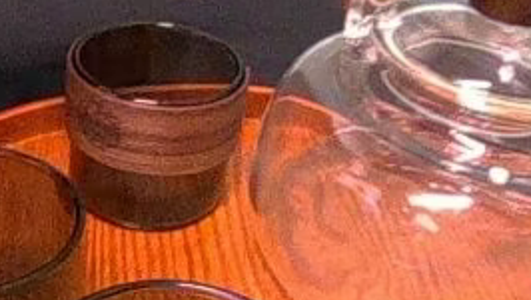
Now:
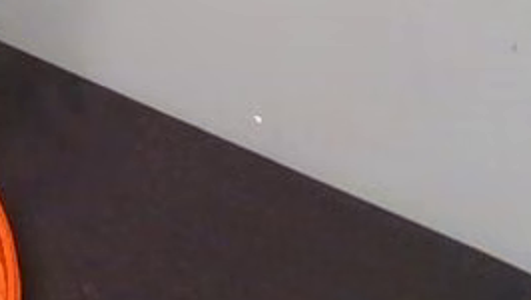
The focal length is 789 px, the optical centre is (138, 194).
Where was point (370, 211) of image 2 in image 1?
out of view
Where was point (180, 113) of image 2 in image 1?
out of view
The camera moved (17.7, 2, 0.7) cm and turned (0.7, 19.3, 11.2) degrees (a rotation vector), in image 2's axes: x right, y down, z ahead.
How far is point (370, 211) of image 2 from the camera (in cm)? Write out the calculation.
Match in image 1: out of view, so can't triangulate
Depth by eye: about 36.2 cm
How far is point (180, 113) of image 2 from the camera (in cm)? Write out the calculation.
Match in image 1: out of view, so can't triangulate
Depth by eye: about 42.5 cm
